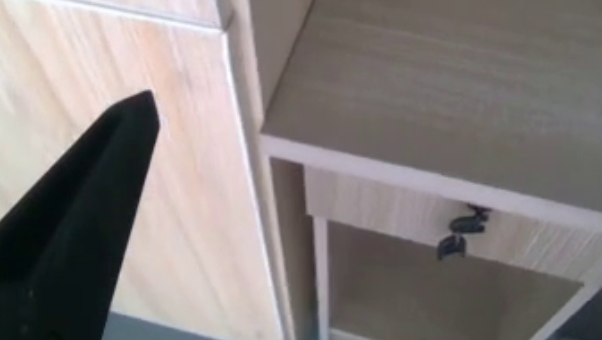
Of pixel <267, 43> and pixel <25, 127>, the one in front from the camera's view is pixel <267, 43>.
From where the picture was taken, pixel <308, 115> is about 45.6 cm away.
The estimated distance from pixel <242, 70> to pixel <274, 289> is 38.3 cm.
